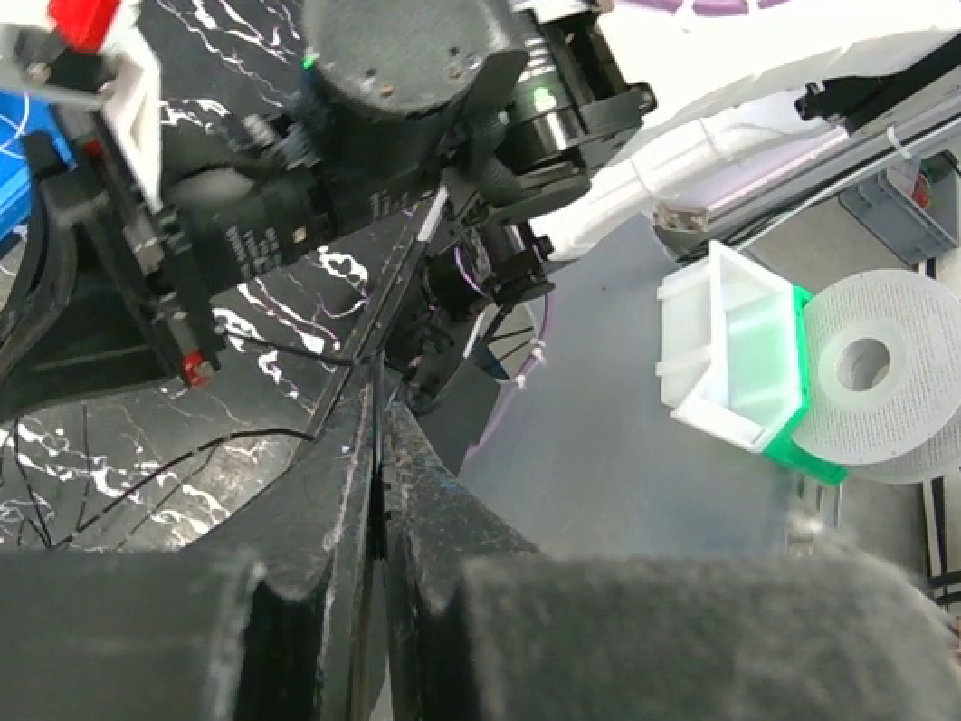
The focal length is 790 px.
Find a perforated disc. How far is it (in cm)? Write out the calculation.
Location: (887, 323)
Opposite edges: (880, 461), (894, 270)
Apparent size = √((894 - 880)² + (461 - 270)²) = 192 px
Actual size ≈ 18.9 cm
Depth = focal length · actual size / apparent size = 790 · 18.9 / 192 = 77.8 cm
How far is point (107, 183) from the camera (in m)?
0.25
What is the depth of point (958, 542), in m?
2.14
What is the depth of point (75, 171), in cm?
25.2
